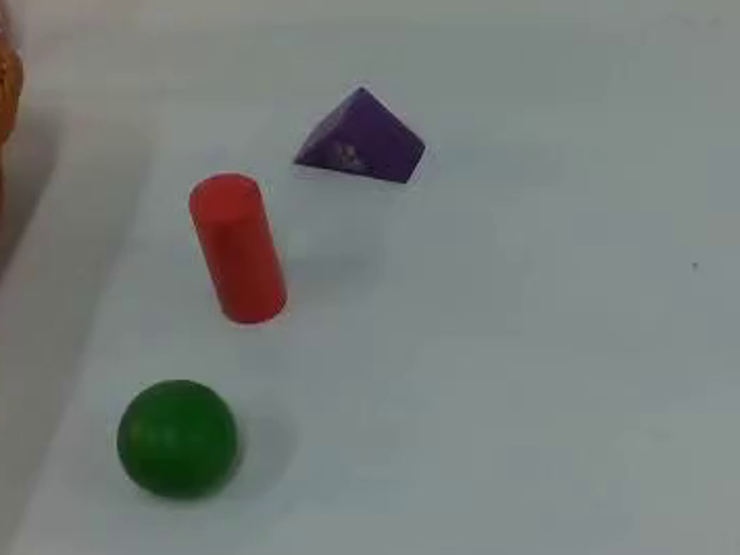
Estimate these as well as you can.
Operator: If this photo were flipped top-to-bottom, would the red cylinder located at (x=228, y=215) appear to the right or left of the purple block located at (x=359, y=138)?
Robot: Left
Operator: After mirroring the image left-to-right, would the green ball sit to the right or left of the purple block located at (x=359, y=138)?
Robot: Right
Operator: Would nudging the camera leftward bring the green ball closer to the middle of the view?
Robot: Yes
Operator: If you push the red cylinder located at (x=228, y=215) toward the centre of the photo, on which side of it are you, left or right?
Robot: Left
